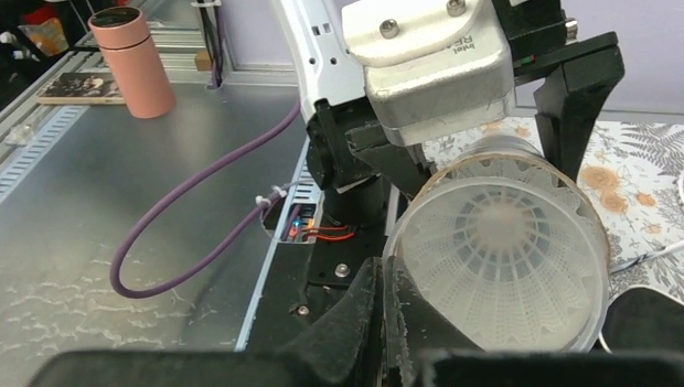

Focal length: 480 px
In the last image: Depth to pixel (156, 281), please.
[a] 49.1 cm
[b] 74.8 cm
a
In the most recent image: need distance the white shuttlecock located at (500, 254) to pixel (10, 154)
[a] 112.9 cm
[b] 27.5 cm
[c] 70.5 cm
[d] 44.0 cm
c
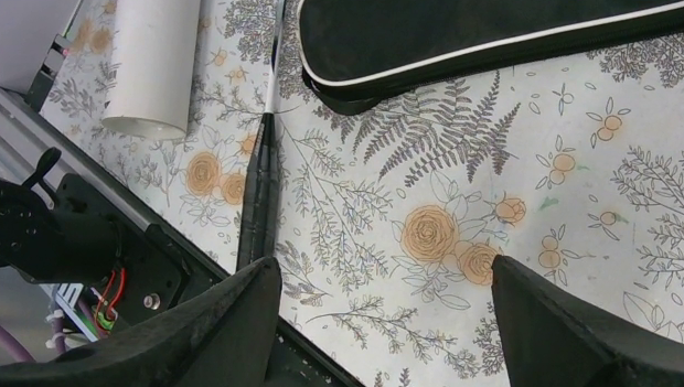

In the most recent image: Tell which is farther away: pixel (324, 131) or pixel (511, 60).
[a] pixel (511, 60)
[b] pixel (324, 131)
b
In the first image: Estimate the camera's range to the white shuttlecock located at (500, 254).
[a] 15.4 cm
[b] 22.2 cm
a
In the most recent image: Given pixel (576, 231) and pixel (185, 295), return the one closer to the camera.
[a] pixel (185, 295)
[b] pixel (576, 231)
b
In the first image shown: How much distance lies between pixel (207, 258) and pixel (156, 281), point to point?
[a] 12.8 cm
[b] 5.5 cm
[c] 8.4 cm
b
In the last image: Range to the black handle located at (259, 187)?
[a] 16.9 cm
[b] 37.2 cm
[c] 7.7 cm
b
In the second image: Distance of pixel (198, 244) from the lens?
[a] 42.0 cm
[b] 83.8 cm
a
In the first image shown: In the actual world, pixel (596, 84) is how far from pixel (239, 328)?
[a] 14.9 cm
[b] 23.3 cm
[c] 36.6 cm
c
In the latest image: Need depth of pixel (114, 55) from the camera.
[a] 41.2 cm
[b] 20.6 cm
a
